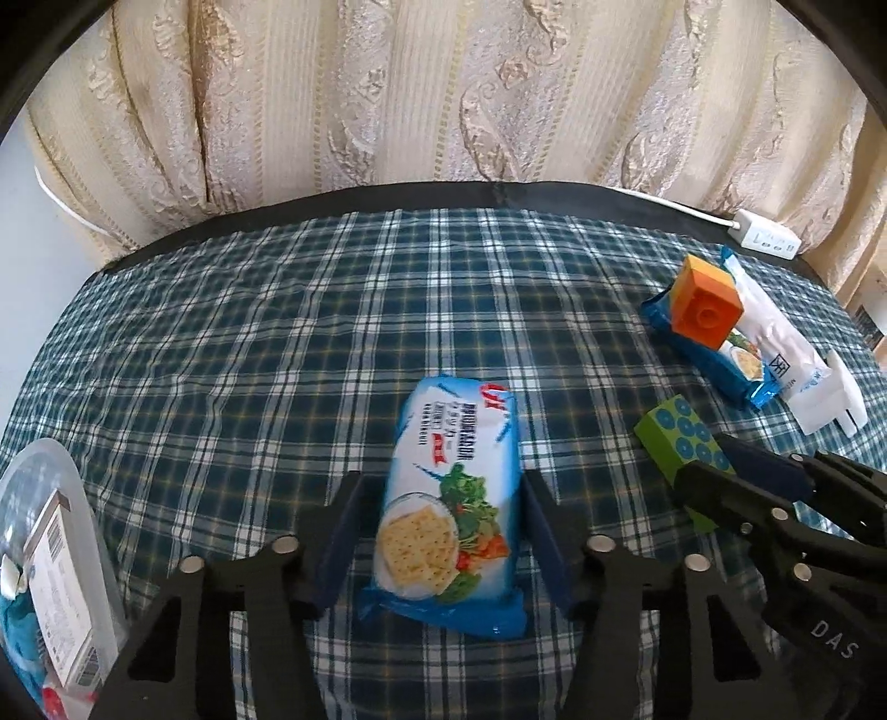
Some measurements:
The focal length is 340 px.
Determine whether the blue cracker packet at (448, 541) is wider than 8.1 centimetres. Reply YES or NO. NO.
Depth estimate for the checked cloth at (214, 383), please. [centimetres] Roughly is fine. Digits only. 15
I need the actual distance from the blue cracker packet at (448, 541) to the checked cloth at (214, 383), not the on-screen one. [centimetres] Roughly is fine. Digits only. 15
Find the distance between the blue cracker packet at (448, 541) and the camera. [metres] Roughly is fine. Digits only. 0.09
